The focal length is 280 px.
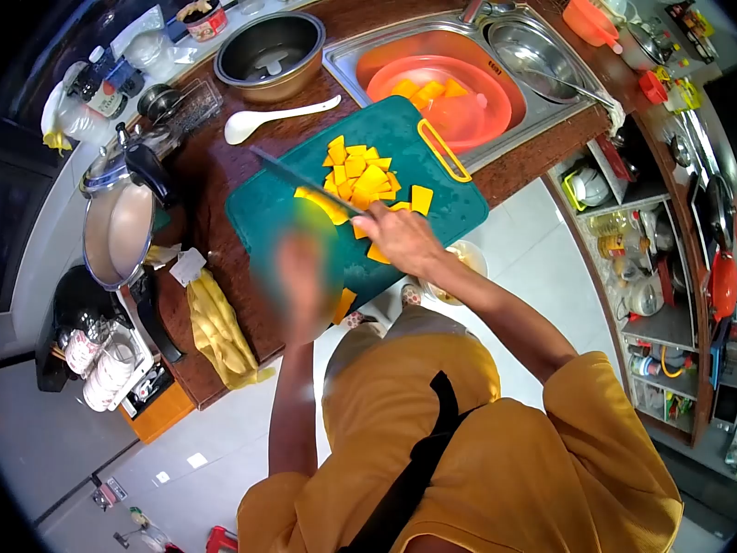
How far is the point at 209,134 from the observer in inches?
17.99

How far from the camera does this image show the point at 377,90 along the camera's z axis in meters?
0.599

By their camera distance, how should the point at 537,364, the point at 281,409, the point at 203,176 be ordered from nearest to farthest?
the point at 537,364 → the point at 281,409 → the point at 203,176

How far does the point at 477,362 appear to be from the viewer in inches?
15.09

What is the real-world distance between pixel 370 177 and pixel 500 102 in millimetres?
432

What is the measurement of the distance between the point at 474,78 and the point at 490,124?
5.21 inches

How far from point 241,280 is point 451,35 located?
769mm

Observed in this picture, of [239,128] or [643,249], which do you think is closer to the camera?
[239,128]

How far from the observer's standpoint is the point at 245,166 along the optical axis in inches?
18.24

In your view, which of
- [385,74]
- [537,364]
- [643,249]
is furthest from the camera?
[643,249]

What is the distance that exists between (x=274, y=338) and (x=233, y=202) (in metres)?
0.251

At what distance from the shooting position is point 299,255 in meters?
0.451

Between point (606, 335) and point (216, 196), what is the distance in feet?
7.565

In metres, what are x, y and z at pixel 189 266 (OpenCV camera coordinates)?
(-0.314, -0.019, 0.425)

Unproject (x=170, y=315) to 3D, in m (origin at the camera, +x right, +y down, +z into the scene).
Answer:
(-0.386, 0.074, 0.449)

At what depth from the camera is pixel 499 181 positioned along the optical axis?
1.580 feet

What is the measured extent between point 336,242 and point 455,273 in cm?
21.1

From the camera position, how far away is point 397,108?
0.465m

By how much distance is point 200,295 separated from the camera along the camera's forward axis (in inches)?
17.09

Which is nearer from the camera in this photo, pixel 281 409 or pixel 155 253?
pixel 281 409

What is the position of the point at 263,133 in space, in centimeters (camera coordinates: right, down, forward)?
(-20.5, -27.2, 46.8)

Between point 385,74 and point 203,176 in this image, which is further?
point 385,74

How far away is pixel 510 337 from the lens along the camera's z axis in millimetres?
300
